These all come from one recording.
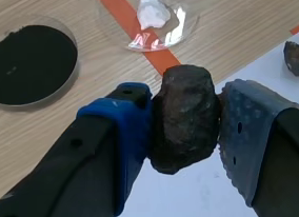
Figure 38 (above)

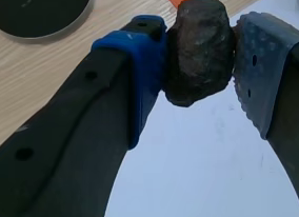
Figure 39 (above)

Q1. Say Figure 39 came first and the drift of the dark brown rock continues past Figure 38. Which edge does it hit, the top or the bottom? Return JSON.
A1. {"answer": "the bottom"}

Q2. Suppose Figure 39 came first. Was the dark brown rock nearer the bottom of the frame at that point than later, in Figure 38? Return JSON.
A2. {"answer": "no"}

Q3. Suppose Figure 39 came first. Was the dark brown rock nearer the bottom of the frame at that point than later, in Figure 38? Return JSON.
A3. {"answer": "no"}

